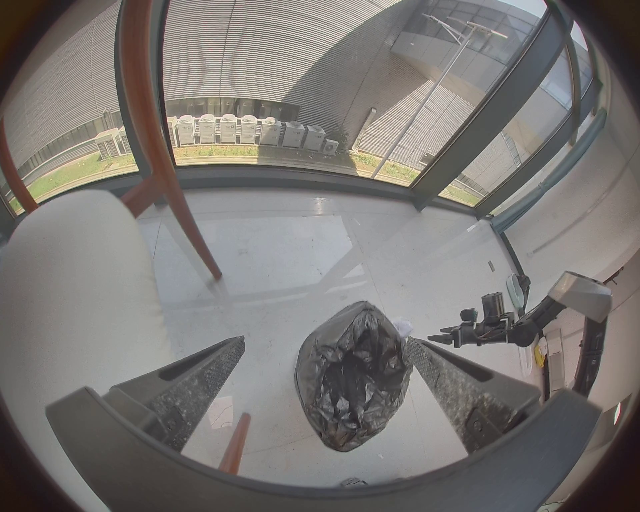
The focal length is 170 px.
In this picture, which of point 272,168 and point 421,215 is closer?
point 272,168

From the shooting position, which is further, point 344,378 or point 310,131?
point 310,131

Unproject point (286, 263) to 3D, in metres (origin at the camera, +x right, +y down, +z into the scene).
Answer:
(-0.118, 0.026, 0.585)

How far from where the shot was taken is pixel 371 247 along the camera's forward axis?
2.505 ft

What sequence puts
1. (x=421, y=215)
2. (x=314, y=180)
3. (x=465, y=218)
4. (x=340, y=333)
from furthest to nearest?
(x=465, y=218) > (x=421, y=215) > (x=314, y=180) > (x=340, y=333)

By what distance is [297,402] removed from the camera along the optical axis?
399 mm

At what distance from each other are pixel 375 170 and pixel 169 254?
1007 millimetres

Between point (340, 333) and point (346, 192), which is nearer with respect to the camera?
point (340, 333)

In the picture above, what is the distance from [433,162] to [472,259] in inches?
34.20

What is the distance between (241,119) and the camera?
45.4 cm

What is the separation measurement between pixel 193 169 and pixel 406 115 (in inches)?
36.35

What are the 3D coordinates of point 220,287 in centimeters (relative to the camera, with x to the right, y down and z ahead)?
(-30.5, 9.4, 47.4)

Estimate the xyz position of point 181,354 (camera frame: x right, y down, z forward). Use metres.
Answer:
(-0.380, 0.267, 0.351)

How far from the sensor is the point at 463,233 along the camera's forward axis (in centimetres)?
128.2

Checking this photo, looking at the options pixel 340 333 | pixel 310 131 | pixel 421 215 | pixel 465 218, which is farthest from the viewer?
pixel 465 218

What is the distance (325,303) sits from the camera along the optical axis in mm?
571

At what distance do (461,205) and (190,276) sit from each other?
85.88 inches

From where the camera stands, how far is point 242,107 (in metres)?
0.42

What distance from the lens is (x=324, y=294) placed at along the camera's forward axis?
1.916 ft

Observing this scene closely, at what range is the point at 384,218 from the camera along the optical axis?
897 millimetres

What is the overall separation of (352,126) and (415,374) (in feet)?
3.40

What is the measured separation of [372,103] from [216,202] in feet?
2.34

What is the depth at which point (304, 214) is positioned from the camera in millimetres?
710
